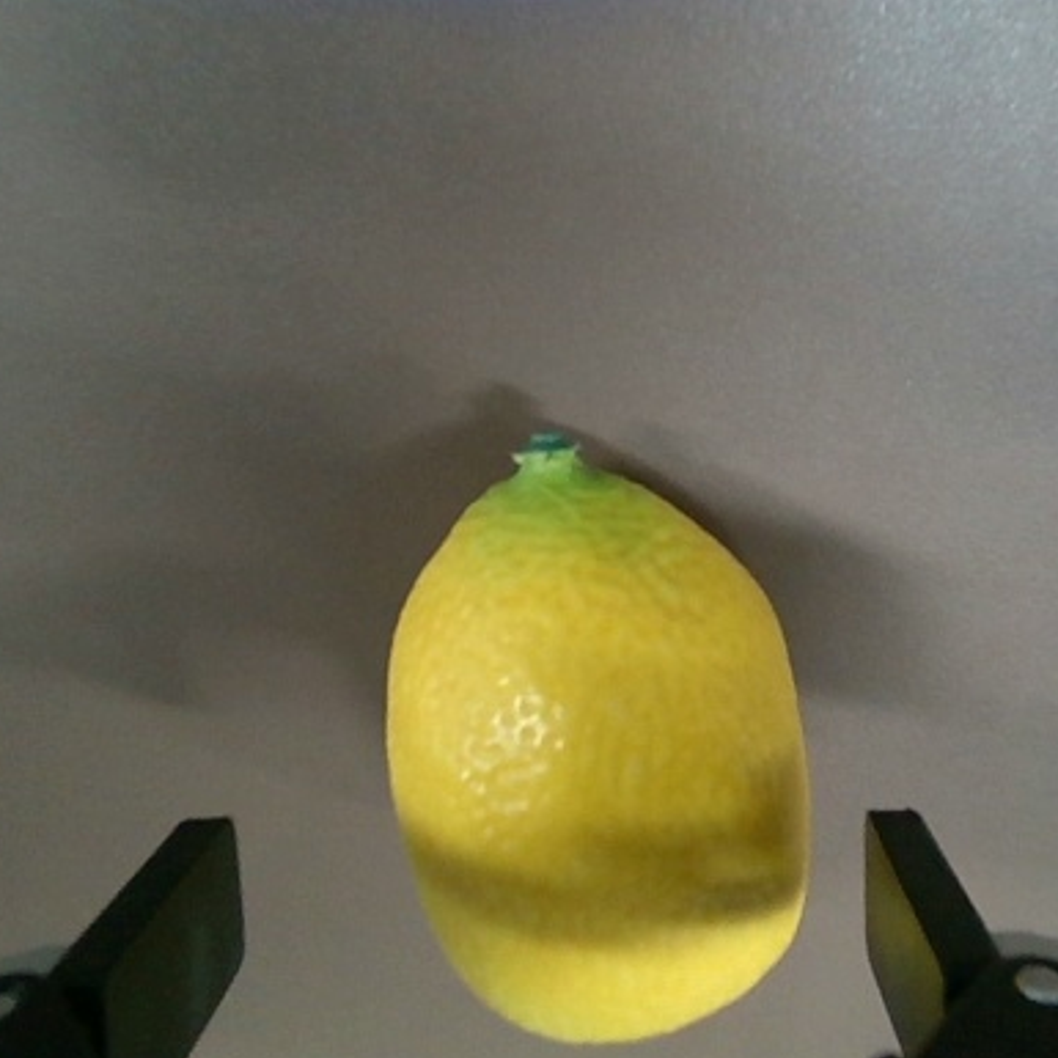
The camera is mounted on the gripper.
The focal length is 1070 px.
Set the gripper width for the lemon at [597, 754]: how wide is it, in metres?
0.056 m

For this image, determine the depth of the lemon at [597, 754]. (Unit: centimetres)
12.7 cm

